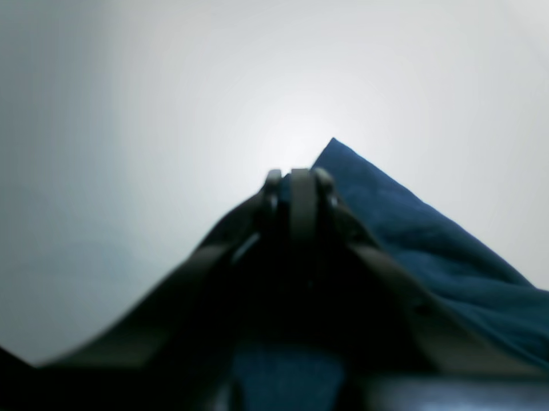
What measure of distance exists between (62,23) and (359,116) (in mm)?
213

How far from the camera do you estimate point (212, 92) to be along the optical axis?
0.215 m

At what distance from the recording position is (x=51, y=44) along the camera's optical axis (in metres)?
0.207

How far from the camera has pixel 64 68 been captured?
0.665ft

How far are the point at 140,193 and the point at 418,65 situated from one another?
243mm

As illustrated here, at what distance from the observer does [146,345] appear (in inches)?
2.09

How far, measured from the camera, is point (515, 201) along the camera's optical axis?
23.5 cm

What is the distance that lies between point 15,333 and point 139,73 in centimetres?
16.3

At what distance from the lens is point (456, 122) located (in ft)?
0.814

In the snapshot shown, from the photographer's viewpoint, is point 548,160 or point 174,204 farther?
point 548,160

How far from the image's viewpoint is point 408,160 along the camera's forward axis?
0.227 meters

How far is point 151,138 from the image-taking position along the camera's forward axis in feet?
0.646

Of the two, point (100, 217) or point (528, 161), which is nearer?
point (100, 217)

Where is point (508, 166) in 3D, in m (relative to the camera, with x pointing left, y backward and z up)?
(-0.192, -0.244, 0.032)

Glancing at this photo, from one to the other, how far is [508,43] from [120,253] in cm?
38.6

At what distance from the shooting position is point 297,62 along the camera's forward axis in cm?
23.6

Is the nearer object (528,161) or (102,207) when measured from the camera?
(102,207)

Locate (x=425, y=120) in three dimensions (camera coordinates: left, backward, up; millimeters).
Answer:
(-121, -243, 68)

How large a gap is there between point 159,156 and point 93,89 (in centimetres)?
6.2

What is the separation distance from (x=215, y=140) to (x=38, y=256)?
0.378 ft

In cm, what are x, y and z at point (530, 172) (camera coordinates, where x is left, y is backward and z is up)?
(-21.4, -24.7, 2.8)
